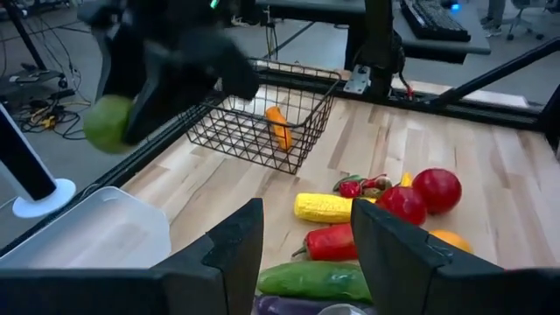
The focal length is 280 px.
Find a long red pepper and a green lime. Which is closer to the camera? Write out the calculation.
Long red pepper: at (329, 245), depth ≈ 36.5 cm
Green lime: at (106, 119), depth ≈ 22.0 cm
Compare the depths: 22.0 < 36.5
Answer: green lime
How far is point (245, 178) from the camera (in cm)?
50.5
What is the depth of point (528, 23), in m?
3.895
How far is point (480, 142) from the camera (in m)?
0.583
